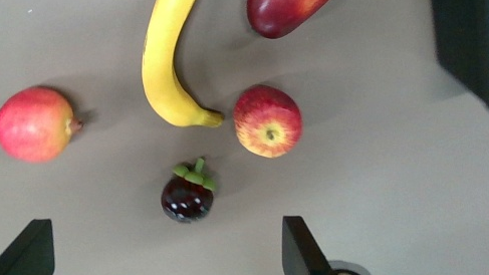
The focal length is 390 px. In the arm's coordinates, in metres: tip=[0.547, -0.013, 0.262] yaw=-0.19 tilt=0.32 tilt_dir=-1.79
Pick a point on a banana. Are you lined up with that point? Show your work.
Banana: pixel (168, 45)
Spot straight below the gripper: (187, 36)
Gap right in the image ≈ -0.017 m
Gap up in the image ≈ 0.000 m
Image right, in the arm's axes = (cos(yaw), sin(yaw)) = (cos(-0.19), sin(-0.19)) = (0.982, -0.189)
Image up, in the arm's axes = (-sin(yaw), cos(yaw)) = (0.189, 0.982)
Move = gap right · image right + gap up · image up = -0.017 · (0.982, -0.189) + 0.000 · (0.189, 0.982) = (-0.017, 0.003) m
Target = tip + move = (0.547, -0.013) + (-0.017, 0.003) = (0.530, -0.010) m
Distance to move = √((-0.017)² + 0.003²) = 0.017 m
Lined up (within 0.02 m)? 0.017 < 0.02, so yes
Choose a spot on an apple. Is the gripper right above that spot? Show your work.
Apple: pixel (266, 120)
Spot straight below the gripper: (187, 36)
Gap right in the image ≈ 0.079 m
Gap up in the image ≈ -0.071 m
Image right, in the arm's axes = (cos(yaw), sin(yaw)) = (cos(-0.19), sin(-0.19)) = (0.982, -0.189)
Image up, in the arm's axes = (-sin(yaw), cos(yaw)) = (0.189, 0.982)
Move = gap right · image right + gap up · image up = 0.079 · (0.982, -0.189) + (-0.071) · (0.189, 0.982) = (0.064, -0.085) m
Target = tip + move = (0.547, -0.013) + (0.064, -0.085) = (0.611, -0.098) m
Distance to move = √(0.064² + (-0.085)²) = 0.106 m
Lined up (within 0.02 m)? 0.106 ≥ 0.02, so no
